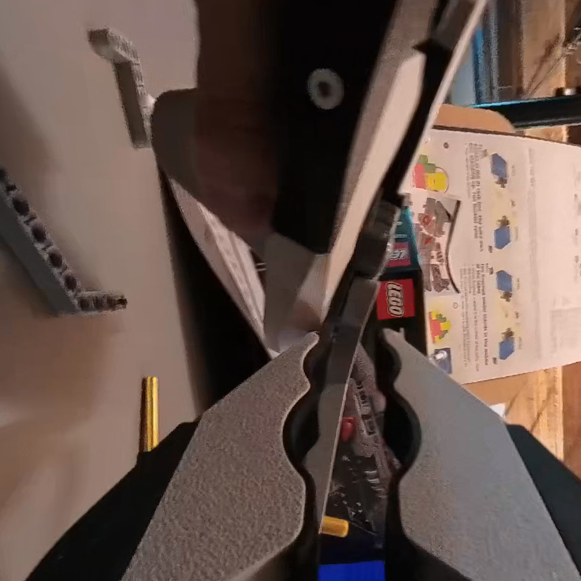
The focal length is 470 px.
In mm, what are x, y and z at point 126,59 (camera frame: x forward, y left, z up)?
(221, 63, 89)

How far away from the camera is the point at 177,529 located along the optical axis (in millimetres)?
69

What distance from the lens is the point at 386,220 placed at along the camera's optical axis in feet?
0.485

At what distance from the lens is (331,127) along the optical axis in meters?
0.084

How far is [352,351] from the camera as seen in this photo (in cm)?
14.6

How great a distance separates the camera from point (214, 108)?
0.101m

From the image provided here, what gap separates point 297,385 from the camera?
0.103m

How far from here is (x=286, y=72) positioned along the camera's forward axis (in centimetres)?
8.3

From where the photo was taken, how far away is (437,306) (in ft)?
1.662

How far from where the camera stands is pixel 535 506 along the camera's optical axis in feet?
0.216
